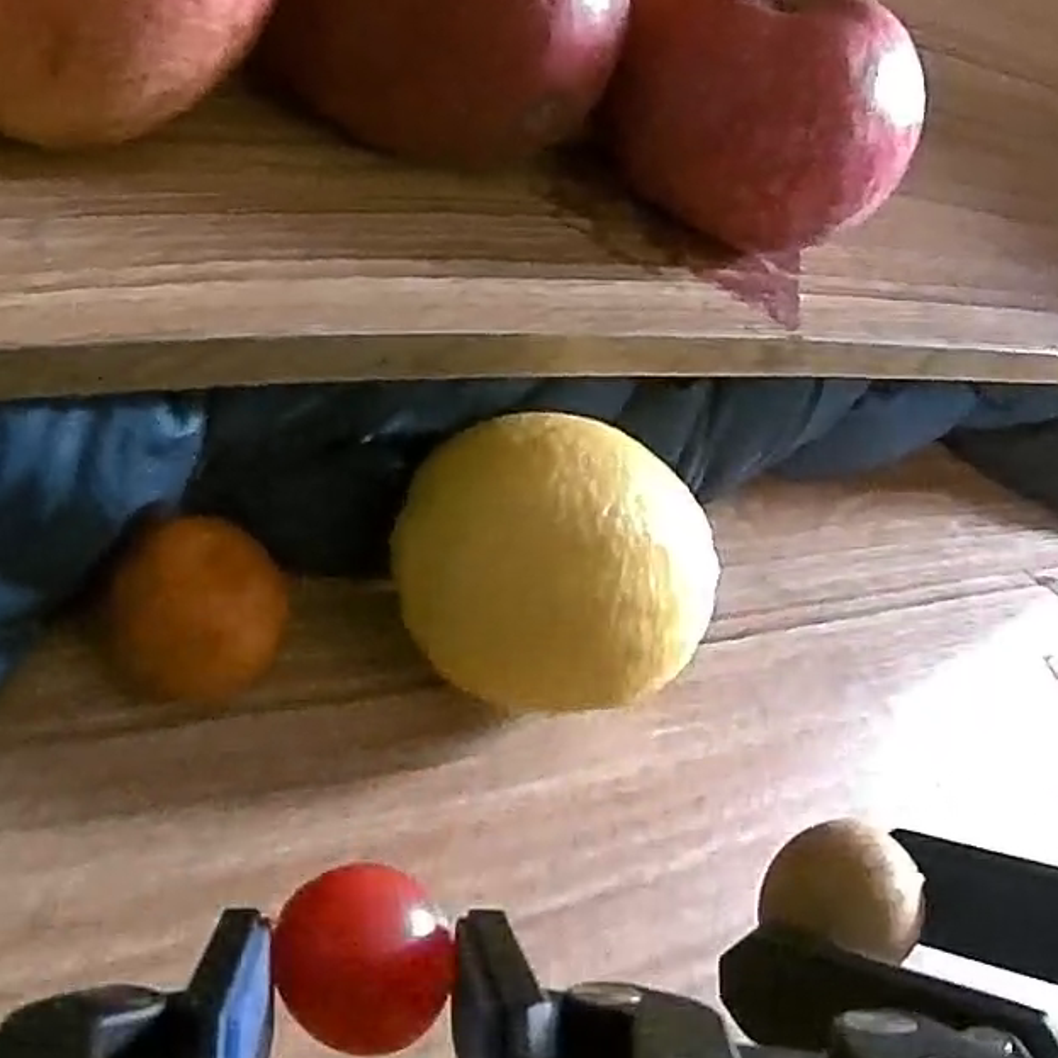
If the lemon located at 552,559 were packed so it is in the same image column as the pale round fruit located at 844,882, would that mean pushing it left? -> no
If the pale round fruit located at 844,882 were tagged 'large' and the lemon tagged 'small', would the tags be wrong? -> yes
On the horizontal interval spanning the centers of the pale round fruit located at 844,882 and the lemon, which end, left or right, is the pale round fruit located at 844,882 at? -> right
A slot cut to match the width of the pale round fruit located at 844,882 is used for the lemon. Is the slot too wide or too narrow for it? -> too narrow
